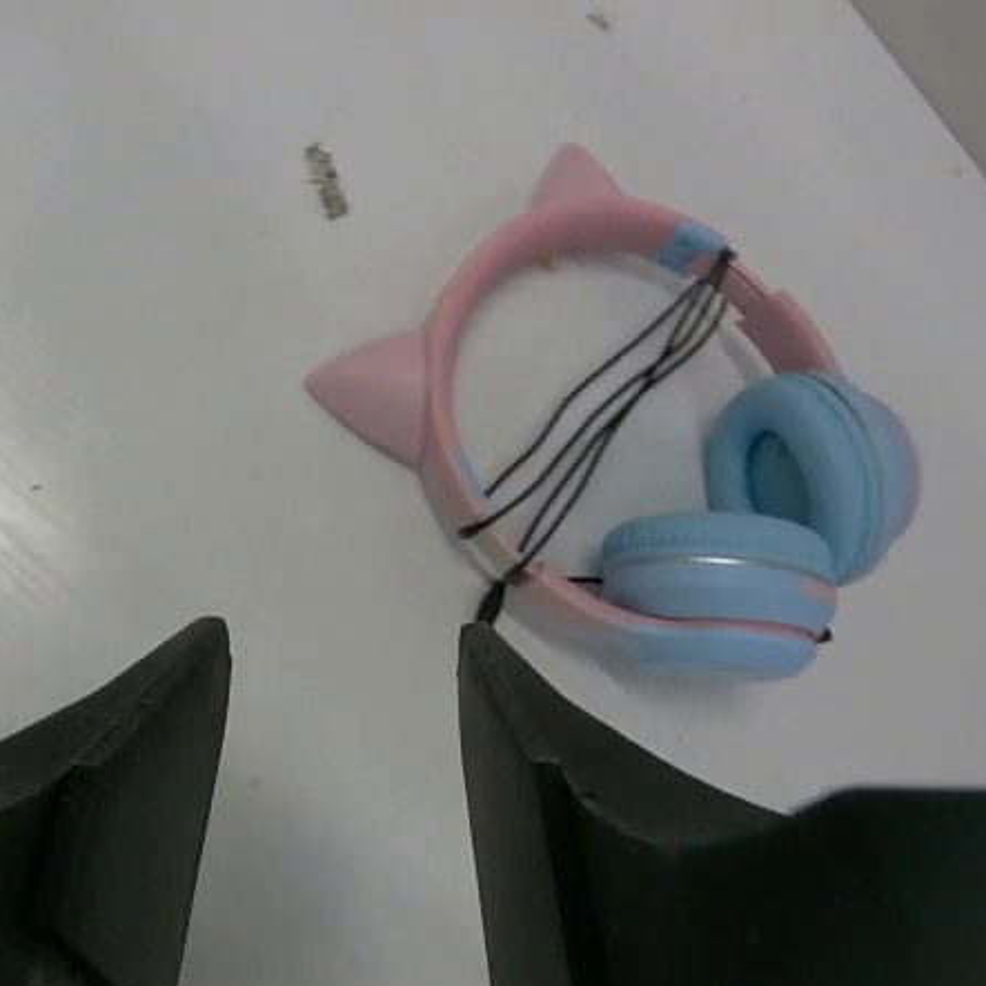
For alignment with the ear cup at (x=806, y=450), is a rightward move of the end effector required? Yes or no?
Yes
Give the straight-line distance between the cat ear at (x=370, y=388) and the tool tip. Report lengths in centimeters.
19 centimeters
